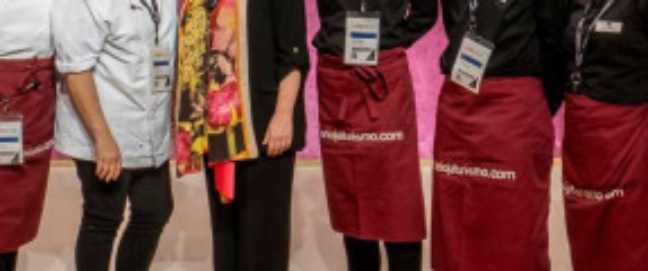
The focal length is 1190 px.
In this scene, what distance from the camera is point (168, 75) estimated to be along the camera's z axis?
364 centimetres

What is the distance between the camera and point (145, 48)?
359cm

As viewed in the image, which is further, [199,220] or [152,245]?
[199,220]

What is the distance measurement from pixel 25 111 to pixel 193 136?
1.63 feet

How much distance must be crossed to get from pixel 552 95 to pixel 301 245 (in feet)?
4.37

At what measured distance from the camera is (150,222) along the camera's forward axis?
3694 millimetres

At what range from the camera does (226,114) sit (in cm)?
343

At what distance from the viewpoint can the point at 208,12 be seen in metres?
3.50

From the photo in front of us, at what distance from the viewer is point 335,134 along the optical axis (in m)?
3.61

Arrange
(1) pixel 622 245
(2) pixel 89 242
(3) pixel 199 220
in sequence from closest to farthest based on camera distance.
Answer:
(1) pixel 622 245, (2) pixel 89 242, (3) pixel 199 220

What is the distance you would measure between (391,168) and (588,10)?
0.78m

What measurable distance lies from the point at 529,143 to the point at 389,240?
55cm

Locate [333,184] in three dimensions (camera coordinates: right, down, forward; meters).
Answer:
(0.03, 0.15, 3.66)

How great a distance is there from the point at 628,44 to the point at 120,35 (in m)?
1.45

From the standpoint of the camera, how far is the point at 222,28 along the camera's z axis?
3456 mm

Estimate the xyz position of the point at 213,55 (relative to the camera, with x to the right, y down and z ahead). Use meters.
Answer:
(-0.33, -0.24, 3.49)

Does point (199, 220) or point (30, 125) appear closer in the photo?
point (30, 125)

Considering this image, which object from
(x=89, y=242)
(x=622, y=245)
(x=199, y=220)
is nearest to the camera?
(x=622, y=245)

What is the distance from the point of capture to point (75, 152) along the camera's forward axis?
140 inches

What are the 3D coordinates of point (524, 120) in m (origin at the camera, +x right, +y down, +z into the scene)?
(0.54, -0.04, 3.28)

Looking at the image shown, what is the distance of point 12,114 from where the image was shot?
3390 millimetres

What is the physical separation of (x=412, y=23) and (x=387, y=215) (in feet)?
1.88

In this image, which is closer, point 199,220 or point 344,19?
point 344,19
